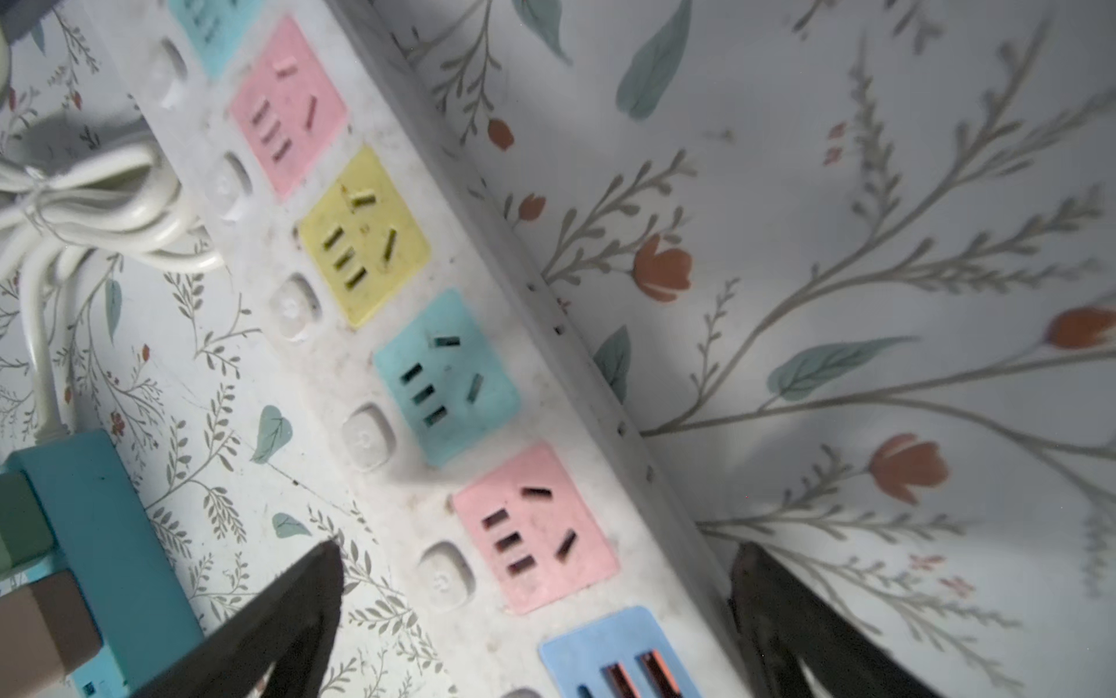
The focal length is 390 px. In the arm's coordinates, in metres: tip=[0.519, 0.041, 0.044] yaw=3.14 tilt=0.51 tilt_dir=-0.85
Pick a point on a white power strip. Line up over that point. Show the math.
White power strip: at (242, 105)
Where the gripper would land: (533, 563)
Offset right in the picture ≈ -0.088 m
Offset up in the picture ≈ 0.111 m
Picture right, in the arm's axes = (cos(yaw), sin(yaw)) = (cos(3.14), sin(3.14)) = (-1.000, 0.002)
Picture up, in the arm's axes = (-sin(yaw), cos(yaw)) = (-0.002, -1.000)
Move = offset right × picture right + offset up × picture up = -0.088 × (-1.000, 0.002) + 0.111 × (-0.002, -1.000) = (0.088, -0.111) m
Goal = tip + move = (0.519, 0.041) + (0.088, -0.111) = (0.607, -0.070) m
Length of the move = √(0.088² + (-0.111)²) = 0.142 m
Already lined up (within 0.02 m)? 0.142 ≥ 0.02, so no
